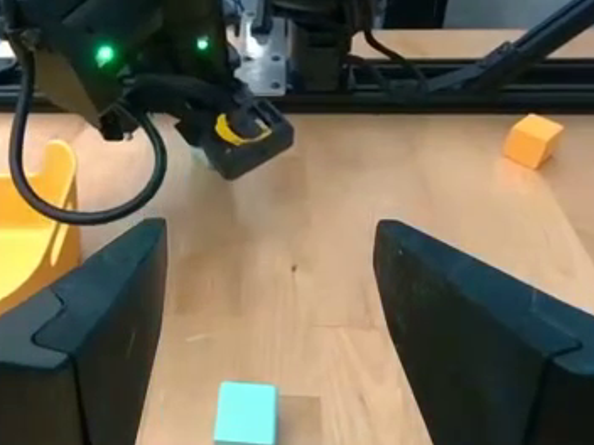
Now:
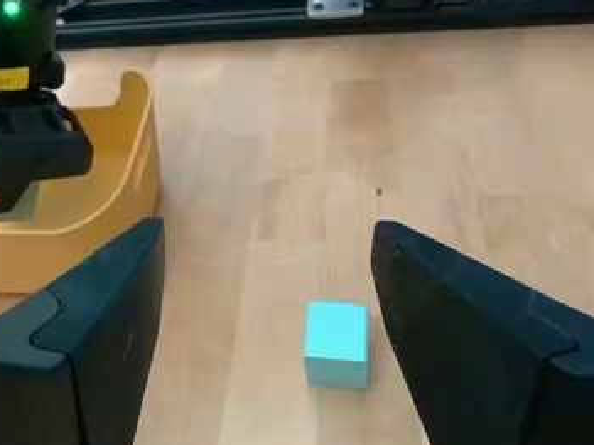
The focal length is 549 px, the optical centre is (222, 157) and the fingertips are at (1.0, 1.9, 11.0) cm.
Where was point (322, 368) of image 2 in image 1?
out of view
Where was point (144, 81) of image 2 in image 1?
[68, 151]
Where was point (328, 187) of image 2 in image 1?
[245, 262]
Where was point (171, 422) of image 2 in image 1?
out of view
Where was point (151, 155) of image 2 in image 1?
[71, 227]
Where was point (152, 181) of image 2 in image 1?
[71, 254]
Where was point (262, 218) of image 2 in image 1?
[179, 292]
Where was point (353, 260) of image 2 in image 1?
[267, 338]
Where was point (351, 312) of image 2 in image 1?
[262, 392]
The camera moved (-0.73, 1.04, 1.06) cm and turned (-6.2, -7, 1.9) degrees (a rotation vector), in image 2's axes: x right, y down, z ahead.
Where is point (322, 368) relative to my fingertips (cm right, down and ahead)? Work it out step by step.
Match in image 1: out of view, so can't triangulate
Depth ≈ 26.3 cm
Right of the camera = (x − centre x) × depth ÷ focal length = (322 − 222) × 26.3 ÷ 549 = 4.8 cm
Down from the camera = (y − centre y) × depth ÷ focal length = (368 − 157) × 26.3 ÷ 549 = 10.1 cm
Offset = (right, down, depth) − fingertips = (4.8, 10.1, 26.3) − (1.0, 1.9, 11.0) = (3.8, 8.2, 15.3) cm
If I closed now, would that point be between the fingertips? no
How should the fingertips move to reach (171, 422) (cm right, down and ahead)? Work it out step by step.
Match in image 1: out of view, so can't triangulate
Depth ≈ 27.3 cm
Right of the camera = (x − centre x) × depth ÷ focal length = (171 − 222) × 27.3 ÷ 549 = -2.5 cm
Down from the camera = (y − centre y) × depth ÷ focal length = (422 − 157) × 27.3 ÷ 549 = 13.2 cm
Offset = (right, down, depth) − fingertips = (-2.5, 13.2, 27.3) − (1.0, 1.9, 11.0) = (-3.5, 11.3, 16.3) cm
If I closed now, would that point be between the fingertips? no
